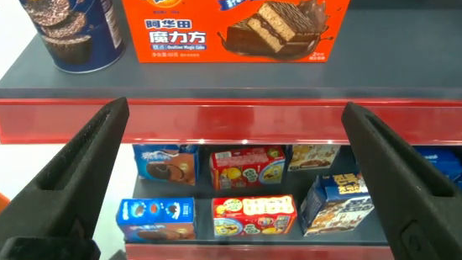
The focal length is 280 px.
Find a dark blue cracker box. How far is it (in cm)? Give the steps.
Pixel: (152, 219)
Opposite edges: (117, 220), (193, 219)
Span in the image = sqrt((193 - 117)**2 + (220 - 219)**2) = 76 px
True span ~ 13.4 cm
Distance = focal length * true span / span in the image = 280 * 13.4 / 76 = 49.4 cm
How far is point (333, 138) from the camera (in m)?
0.24
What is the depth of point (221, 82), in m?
0.23
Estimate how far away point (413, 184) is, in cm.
8.1
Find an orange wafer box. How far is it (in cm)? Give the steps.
Pixel: (222, 16)
Opposite edges: (127, 16), (343, 16)
Span in the image = 343 - 127 = 216 px
True span ~ 17.3 cm
Distance = focal length * true span / span in the image = 280 * 17.3 / 216 = 22.4 cm
